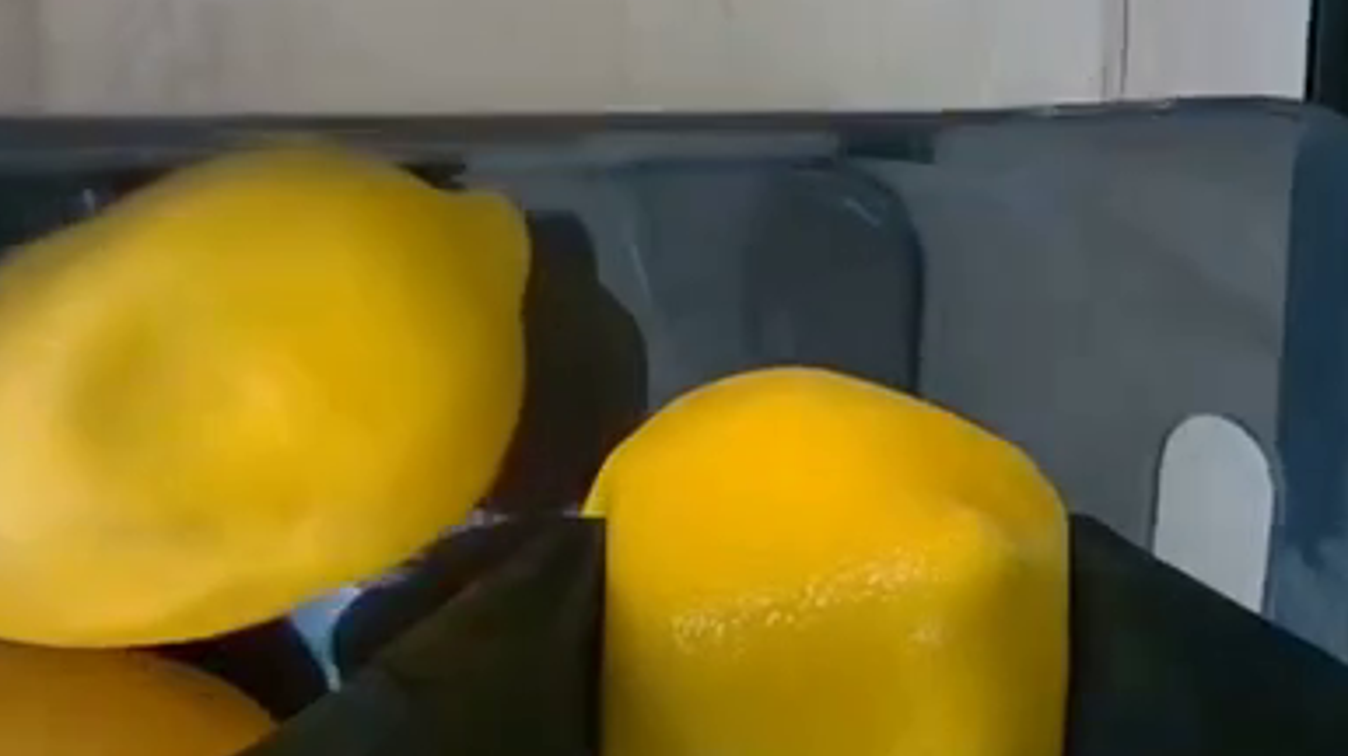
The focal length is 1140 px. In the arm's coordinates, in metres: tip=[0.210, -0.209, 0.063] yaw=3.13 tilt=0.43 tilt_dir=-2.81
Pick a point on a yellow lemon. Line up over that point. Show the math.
Yellow lemon: at (838, 530)
Spot straight below the gripper: (830, 578)
Offset right in the picture ≈ -0.007 m
Offset up in the picture ≈ 0.010 m
Picture right, in the arm's axes = (cos(yaw), sin(yaw)) = (cos(3.13), sin(3.13)) = (-1.000, 0.012)
Picture up, in the arm's axes = (-sin(yaw), cos(yaw)) = (-0.012, -1.000)
Move = offset right * picture right + offset up * picture up = -0.007 * (-1.000, 0.012) + 0.010 * (-0.012, -1.000) = (0.007, -0.010) m
Goal = tip + move = (0.210, -0.209) + (0.007, -0.010) = (0.217, -0.219) m
Distance to move = sqrt(0.007^2 + (-0.010)^2) = 0.012 m
Lined up before the move (within 0.02 m)? 0.012 < 0.02, so yes
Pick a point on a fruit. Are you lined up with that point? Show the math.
Fruit: at (194, 411)
Spot straight below the gripper: (830, 578)
Offset right in the picture ≈ -0.055 m
Offset up in the picture ≈ 0.016 m
Picture right, in the arm's axes = (cos(yaw), sin(yaw)) = (cos(3.13), sin(3.13)) = (-1.000, 0.012)
Picture up, in the arm's axes = (-sin(yaw), cos(yaw)) = (-0.012, -1.000)
Move = offset right * picture right + offset up * picture up = -0.055 * (-1.000, 0.012) + 0.016 * (-0.012, -1.000) = (0.055, -0.017) m
Goal = tip + move = (0.210, -0.209) + (0.055, -0.017) = (0.265, -0.226) m
Distance to move = sqrt(0.055^2 + (-0.017)^2) = 0.058 m
Lined up (within 0.02 m)? 0.058 >= 0.02, so no
